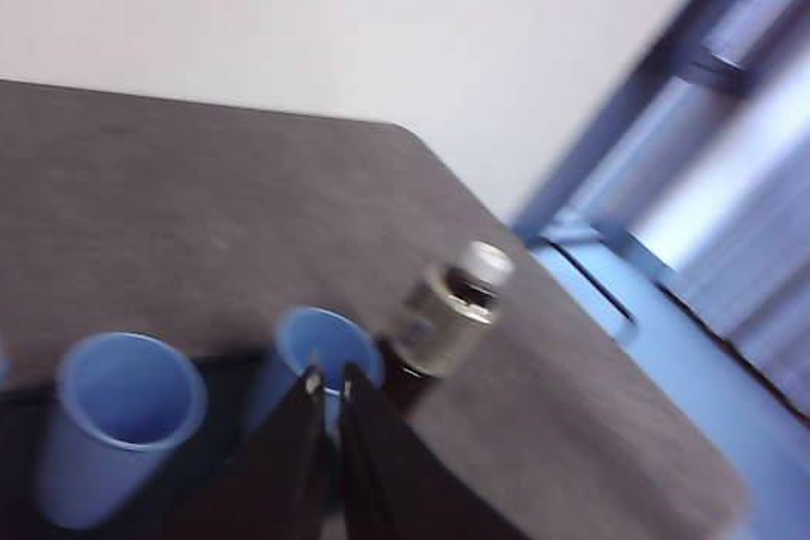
Prompt: Would a 0.8 meters advance of the TCP along its approach vector fall short of the bottle seen at (451, 306)?
[A] Yes [B] No
Response: [B] No

Prompt: does the gripper need to shift right to line up with the bottle seen at (451, 306)
[A] Yes [B] No
Response: [A] Yes

